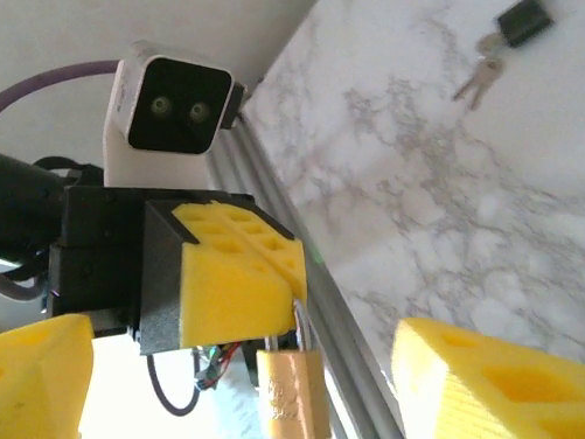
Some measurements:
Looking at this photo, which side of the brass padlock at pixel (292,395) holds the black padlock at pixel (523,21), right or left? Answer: right
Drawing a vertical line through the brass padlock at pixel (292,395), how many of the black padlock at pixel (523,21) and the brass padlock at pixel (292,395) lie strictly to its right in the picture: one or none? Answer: one
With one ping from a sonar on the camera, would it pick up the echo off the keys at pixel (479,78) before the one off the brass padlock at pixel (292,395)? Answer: no
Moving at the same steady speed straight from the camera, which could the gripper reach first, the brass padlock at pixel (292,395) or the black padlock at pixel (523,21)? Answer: the brass padlock
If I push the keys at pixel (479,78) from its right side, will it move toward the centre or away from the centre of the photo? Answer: toward the centre
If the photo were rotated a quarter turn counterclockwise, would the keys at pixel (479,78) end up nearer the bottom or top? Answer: top
